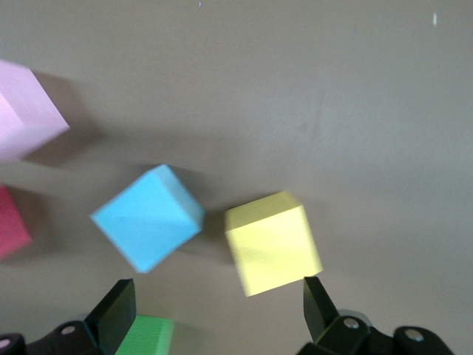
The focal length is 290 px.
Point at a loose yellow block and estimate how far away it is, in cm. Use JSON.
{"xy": [273, 242], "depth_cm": 23.0}
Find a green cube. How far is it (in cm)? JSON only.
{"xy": [144, 335], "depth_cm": 27.4}
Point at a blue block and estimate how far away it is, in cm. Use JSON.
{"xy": [148, 216], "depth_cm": 22.5}
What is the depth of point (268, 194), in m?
0.286
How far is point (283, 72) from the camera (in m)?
0.268
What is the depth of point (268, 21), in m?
0.260
